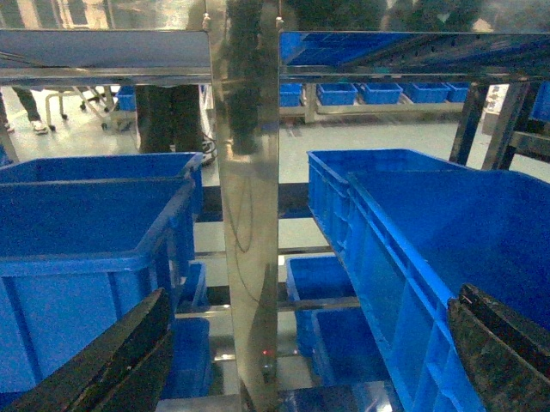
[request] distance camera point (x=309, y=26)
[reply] Its depth is about 18.0 centimeters.
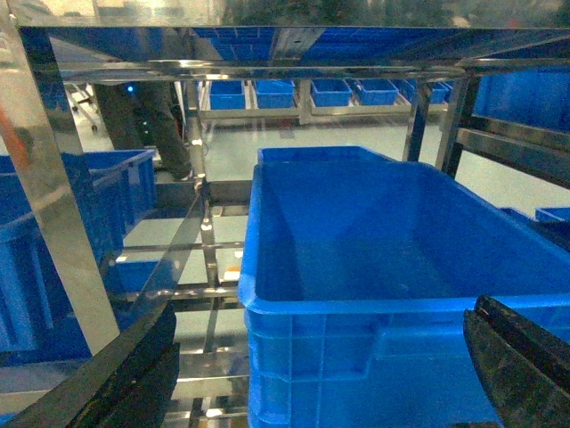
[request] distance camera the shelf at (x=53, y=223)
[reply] Its depth is about 30.1 centimeters.
